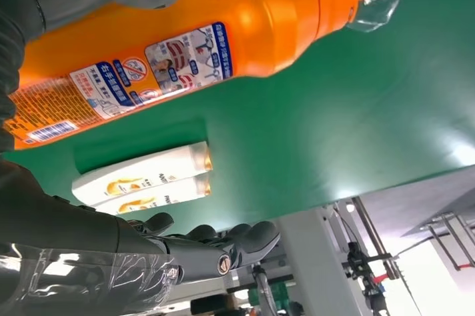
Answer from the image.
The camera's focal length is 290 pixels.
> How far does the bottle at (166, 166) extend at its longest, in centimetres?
18.9
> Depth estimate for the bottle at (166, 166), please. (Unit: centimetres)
37.3
